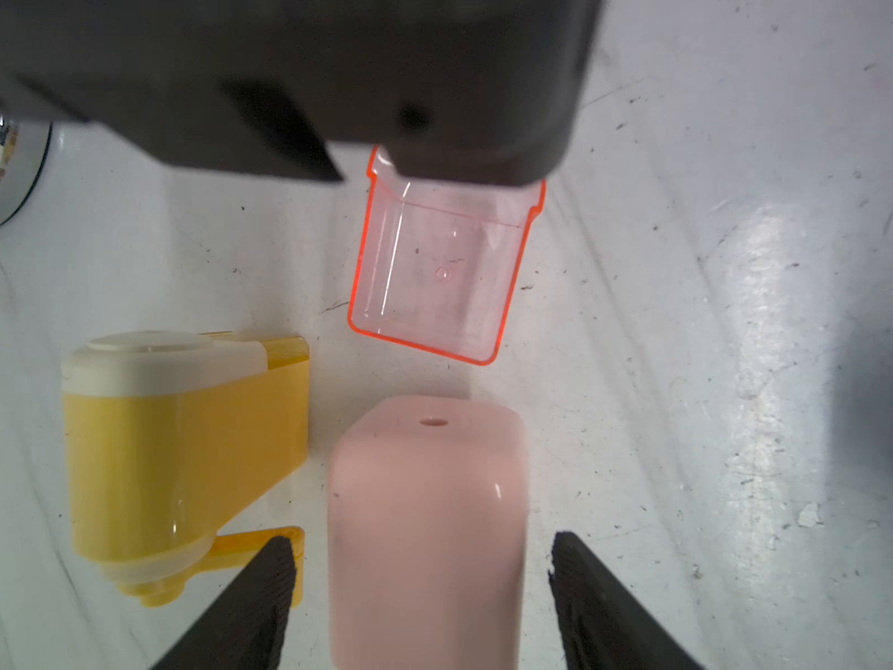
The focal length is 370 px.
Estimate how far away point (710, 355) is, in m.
0.139
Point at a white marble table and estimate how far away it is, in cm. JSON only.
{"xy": [723, 348], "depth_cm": 13.8}
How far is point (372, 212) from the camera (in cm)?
16.2
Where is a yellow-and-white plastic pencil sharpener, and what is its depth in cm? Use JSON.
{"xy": [177, 441], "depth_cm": 11.6}
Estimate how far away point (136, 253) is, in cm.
19.2
